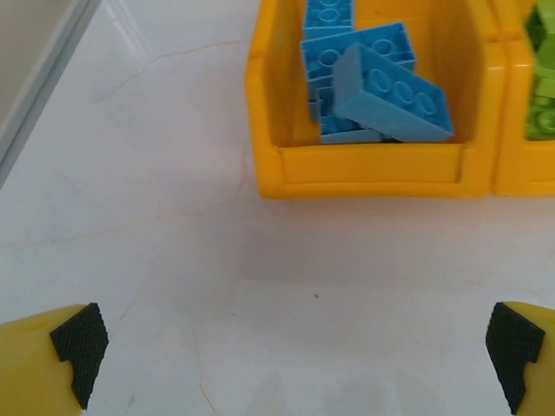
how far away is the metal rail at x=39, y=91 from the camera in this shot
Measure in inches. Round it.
14 in
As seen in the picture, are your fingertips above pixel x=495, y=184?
No
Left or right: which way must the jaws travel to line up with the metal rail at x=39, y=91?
Left
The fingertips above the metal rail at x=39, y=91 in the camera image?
No
